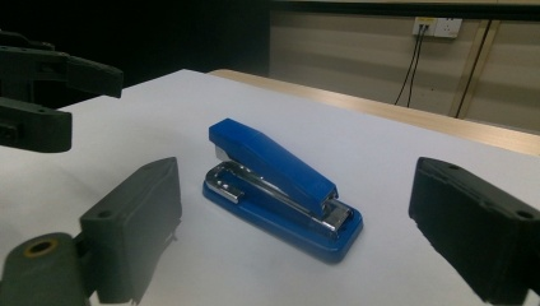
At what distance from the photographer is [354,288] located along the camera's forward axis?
166mm

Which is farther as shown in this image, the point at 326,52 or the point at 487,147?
the point at 326,52

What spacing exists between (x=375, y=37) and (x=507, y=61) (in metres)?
0.523

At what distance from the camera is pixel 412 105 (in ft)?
4.446

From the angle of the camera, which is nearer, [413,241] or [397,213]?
[413,241]

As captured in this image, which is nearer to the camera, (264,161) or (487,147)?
(264,161)

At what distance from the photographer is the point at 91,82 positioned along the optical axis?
218 millimetres

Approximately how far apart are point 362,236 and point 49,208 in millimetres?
262

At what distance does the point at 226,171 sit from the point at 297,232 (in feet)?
0.265

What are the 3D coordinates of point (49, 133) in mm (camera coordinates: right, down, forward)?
(-106, -9, 132)

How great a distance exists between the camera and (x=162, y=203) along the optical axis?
0.080 meters

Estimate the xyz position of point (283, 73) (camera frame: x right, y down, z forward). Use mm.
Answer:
(82, -470, 1643)

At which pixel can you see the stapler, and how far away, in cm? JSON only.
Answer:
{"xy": [280, 186], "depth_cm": 19.8}

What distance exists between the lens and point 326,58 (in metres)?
1.456

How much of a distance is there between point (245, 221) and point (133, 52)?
2.616 ft

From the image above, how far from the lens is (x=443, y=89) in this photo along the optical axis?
1251mm

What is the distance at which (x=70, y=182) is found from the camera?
26.9cm

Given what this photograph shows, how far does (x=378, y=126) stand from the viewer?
334 millimetres
